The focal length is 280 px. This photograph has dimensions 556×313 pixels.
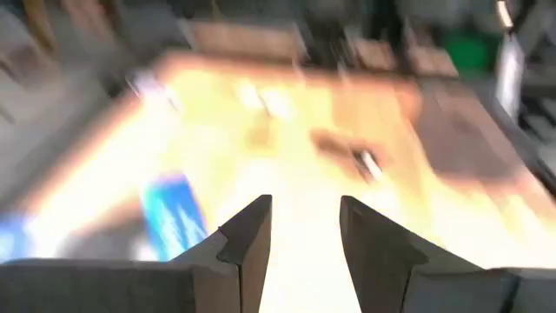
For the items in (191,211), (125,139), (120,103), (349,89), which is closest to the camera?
(191,211)

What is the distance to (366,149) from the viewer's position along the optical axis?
47.3 cm

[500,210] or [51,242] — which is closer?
[51,242]

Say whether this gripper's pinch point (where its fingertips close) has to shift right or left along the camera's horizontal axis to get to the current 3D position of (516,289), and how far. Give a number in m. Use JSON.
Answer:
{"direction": "right", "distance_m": 0.020}

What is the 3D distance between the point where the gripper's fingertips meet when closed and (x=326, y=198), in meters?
0.289

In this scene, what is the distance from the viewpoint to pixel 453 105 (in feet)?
1.923

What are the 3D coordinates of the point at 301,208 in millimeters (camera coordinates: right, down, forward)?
(27, 65, 377)

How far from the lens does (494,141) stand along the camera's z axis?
1.651 feet

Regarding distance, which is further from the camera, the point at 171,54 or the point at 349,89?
the point at 171,54

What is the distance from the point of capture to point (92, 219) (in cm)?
35.0

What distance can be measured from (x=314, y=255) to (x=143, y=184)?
25.3 centimetres

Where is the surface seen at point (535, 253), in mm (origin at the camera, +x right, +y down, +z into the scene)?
(312, 115, 341)

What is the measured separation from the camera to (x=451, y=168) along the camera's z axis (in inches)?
17.60

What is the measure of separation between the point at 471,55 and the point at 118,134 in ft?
3.113

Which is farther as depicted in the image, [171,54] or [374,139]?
[171,54]

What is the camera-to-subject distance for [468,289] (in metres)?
0.043

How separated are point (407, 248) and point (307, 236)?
11.44 inches

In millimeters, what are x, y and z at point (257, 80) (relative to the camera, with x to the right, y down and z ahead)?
(-52, -178, 634)

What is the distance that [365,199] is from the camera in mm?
393

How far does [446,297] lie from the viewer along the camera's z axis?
47mm

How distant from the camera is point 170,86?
23.58 inches

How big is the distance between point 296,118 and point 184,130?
0.667ft

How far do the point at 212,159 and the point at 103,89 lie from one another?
0.325 m

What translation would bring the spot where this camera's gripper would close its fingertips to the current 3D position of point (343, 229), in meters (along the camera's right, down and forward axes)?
(0.012, 0.005, -0.011)

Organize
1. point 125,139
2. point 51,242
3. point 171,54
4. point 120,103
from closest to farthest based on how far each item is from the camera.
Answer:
point 51,242 → point 125,139 → point 120,103 → point 171,54

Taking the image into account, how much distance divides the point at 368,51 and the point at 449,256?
2.592ft

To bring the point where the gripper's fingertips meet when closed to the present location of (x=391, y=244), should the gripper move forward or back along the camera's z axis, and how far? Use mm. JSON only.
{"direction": "back", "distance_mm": 43}
